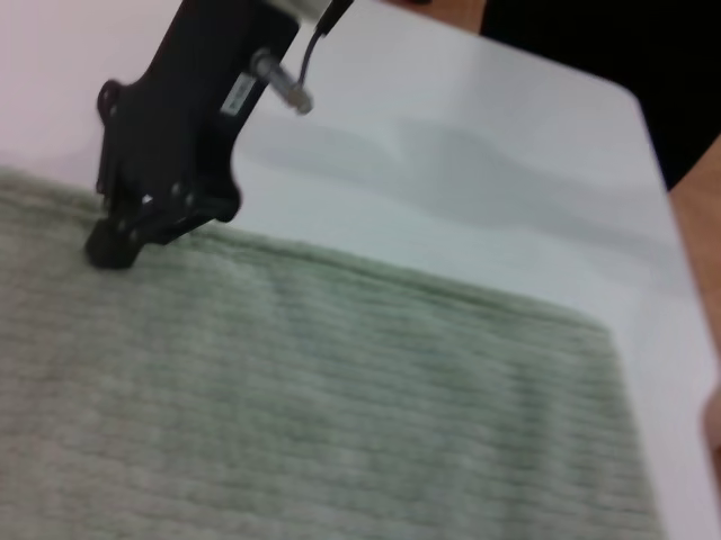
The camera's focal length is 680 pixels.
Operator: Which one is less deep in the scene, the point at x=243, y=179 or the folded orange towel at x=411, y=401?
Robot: This photo doesn't show any folded orange towel.
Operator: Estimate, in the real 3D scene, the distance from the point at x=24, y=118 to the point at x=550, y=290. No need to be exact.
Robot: 323 millimetres
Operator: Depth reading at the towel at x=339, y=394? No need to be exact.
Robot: 306 millimetres
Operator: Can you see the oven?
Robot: no
